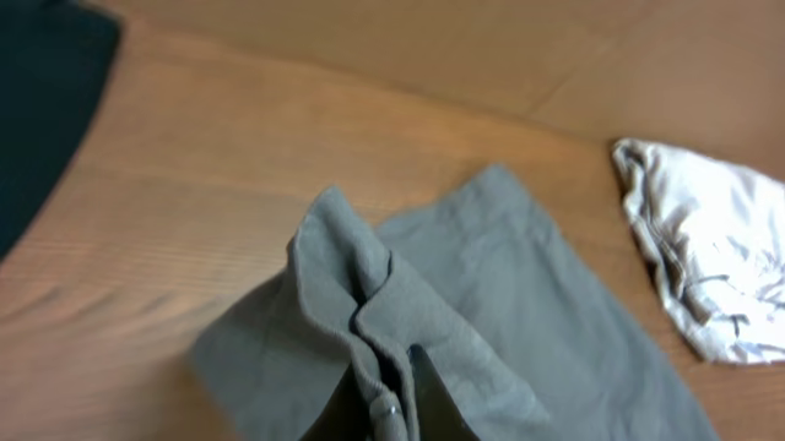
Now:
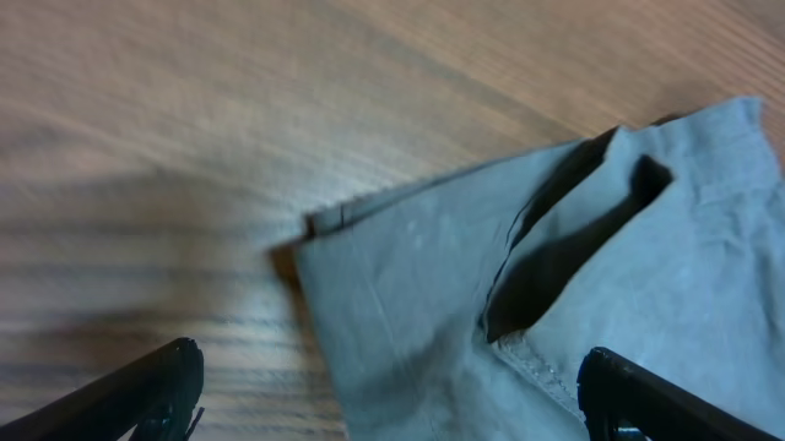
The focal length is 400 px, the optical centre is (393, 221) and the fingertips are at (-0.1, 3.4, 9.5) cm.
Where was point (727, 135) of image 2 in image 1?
[490, 186]
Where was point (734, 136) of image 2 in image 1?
[494, 185]
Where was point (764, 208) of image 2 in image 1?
[529, 217]
